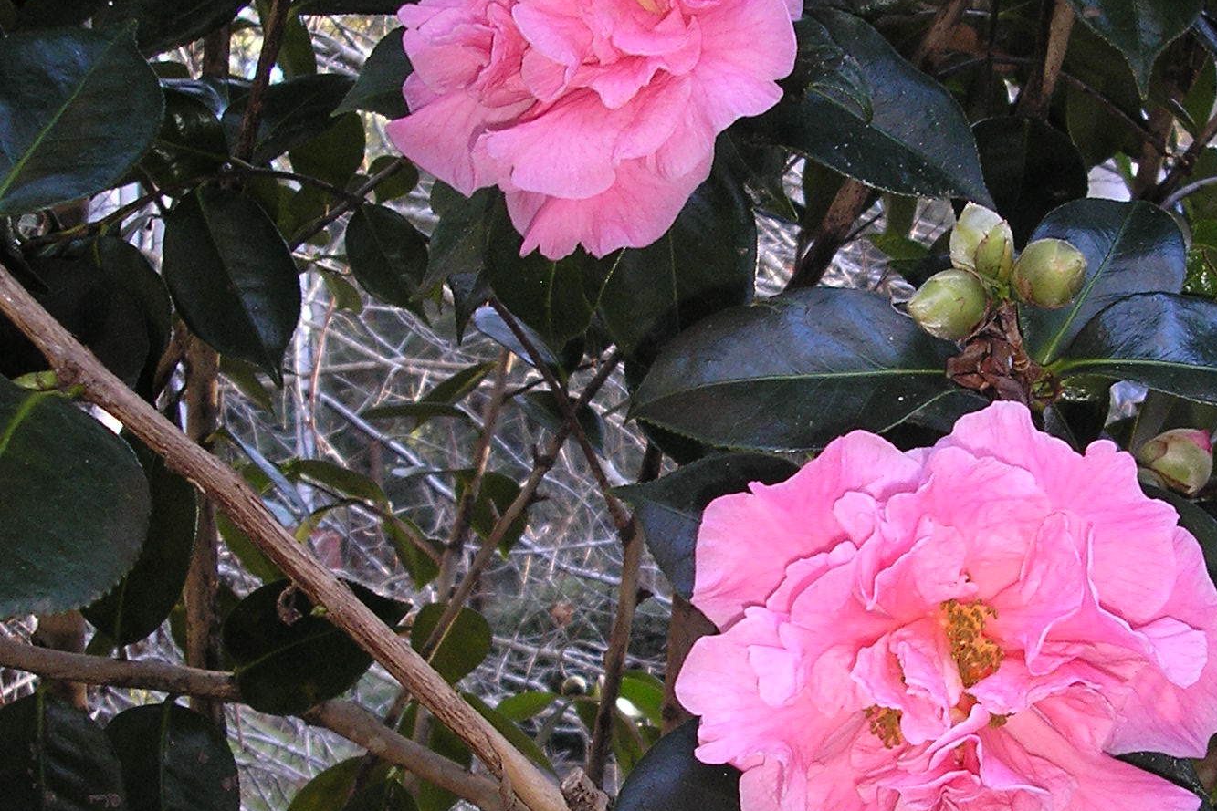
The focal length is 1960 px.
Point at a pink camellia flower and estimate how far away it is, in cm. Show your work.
Location: (958, 676)
Opposite edges: (695, 592), (1200, 751)
Size in pixels = sqrt((1200 - 695)**2 + (751 - 592)**2) = 529 px
Real size ~ 11.0 cm
Distance from the camera = focal length * real size / size in pixels = 1960 * 11.0 / 529 = 40.8 cm
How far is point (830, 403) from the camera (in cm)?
44.3
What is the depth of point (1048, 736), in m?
0.418
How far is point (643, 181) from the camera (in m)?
0.472
